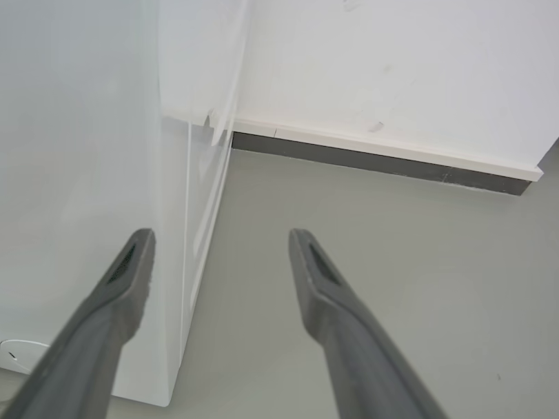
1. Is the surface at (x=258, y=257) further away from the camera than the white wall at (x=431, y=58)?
No
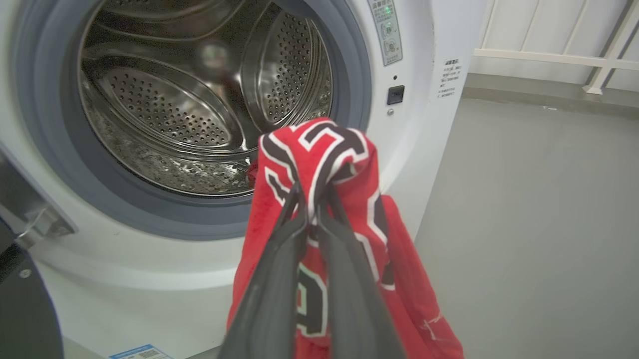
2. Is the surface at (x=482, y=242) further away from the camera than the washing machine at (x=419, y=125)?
Yes
